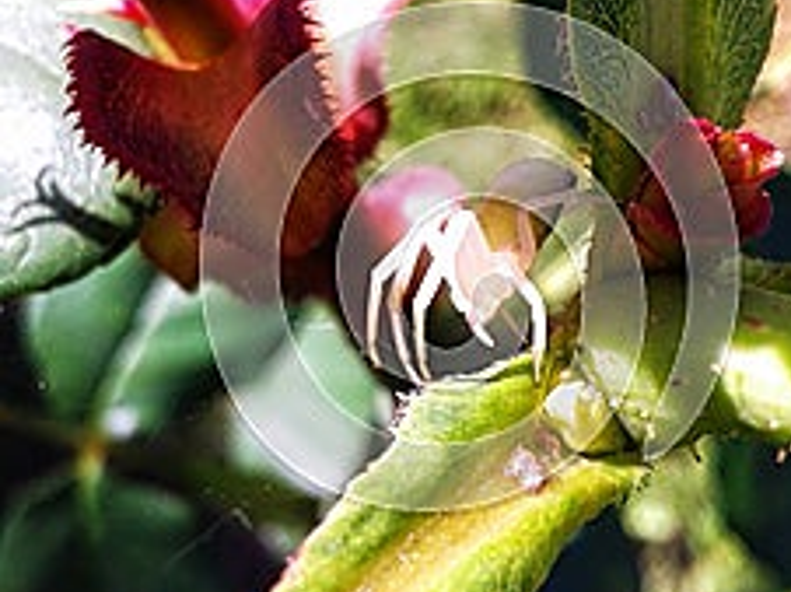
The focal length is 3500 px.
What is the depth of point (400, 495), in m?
0.141
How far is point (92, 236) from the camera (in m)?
0.165
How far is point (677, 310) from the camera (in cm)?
14.3
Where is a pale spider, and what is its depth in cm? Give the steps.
Pixel: (470, 264)
Edges: (369, 355), (572, 173)
Size in the image = √((572 - 369)² + (355 - 173)²) = 273 px
True size ≈ 1.1 cm
Depth = focal length · true size / size in the image = 3500 · 1.1 / 273 = 14.1 cm
